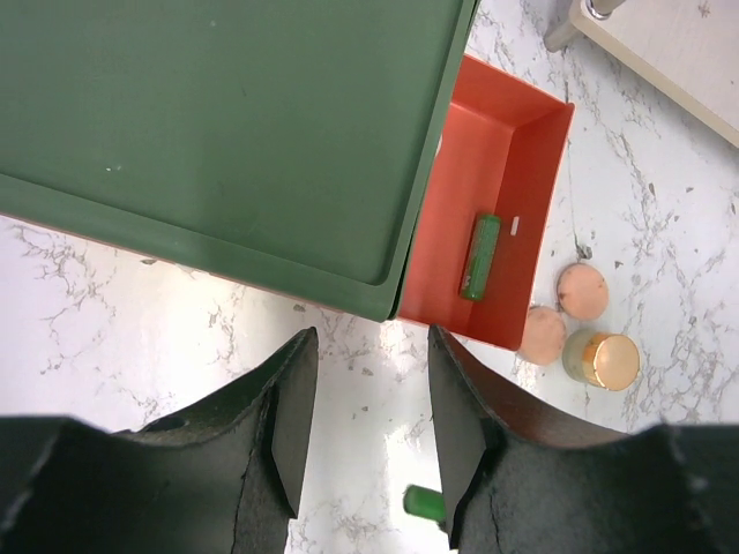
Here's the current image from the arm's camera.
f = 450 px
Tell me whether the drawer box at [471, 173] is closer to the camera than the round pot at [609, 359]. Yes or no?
Yes
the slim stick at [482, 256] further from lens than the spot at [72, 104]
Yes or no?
Yes
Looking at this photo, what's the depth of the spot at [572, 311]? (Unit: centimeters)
46.6 centimeters
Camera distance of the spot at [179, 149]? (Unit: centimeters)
16.9 centimeters
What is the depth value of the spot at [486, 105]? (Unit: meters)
0.354 meters
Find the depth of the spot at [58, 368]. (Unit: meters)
0.346 meters
